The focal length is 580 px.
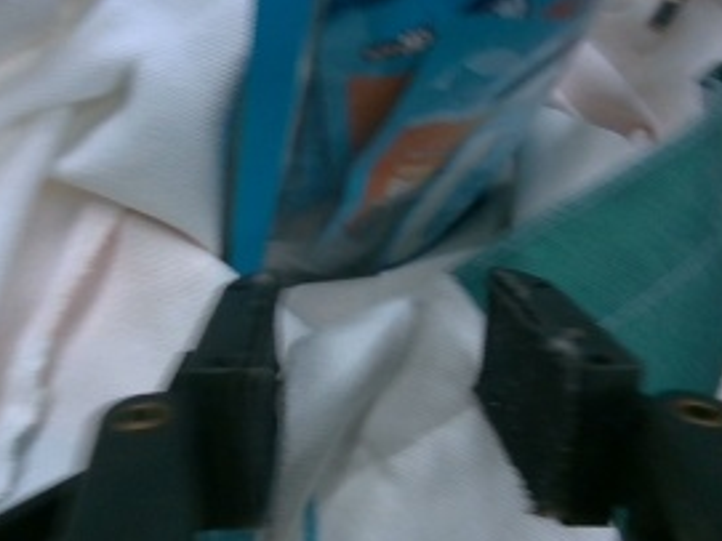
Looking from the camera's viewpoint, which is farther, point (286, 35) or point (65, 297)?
point (65, 297)

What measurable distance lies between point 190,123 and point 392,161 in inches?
1.91

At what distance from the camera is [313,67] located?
10.4 cm

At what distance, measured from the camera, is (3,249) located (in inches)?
5.59

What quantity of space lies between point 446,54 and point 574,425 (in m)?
0.070

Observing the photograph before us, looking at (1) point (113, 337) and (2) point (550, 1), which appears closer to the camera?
(2) point (550, 1)

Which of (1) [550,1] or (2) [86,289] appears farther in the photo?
(2) [86,289]

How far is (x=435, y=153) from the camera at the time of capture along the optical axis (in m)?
0.135

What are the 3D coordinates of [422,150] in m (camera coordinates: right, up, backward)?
(0.014, 0.027, -0.133)

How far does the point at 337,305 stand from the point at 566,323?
0.297 feet

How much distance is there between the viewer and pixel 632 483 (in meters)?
0.071

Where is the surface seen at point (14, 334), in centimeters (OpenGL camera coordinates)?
(-8.7, -1.6, -14.2)

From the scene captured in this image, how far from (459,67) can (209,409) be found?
7.9 centimetres

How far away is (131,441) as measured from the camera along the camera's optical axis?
0.063 metres

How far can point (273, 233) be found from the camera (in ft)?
0.471

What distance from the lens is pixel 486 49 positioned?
4.37 inches

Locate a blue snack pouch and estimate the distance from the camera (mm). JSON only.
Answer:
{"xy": [400, 115], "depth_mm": 120}

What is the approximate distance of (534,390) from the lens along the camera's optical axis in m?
0.082
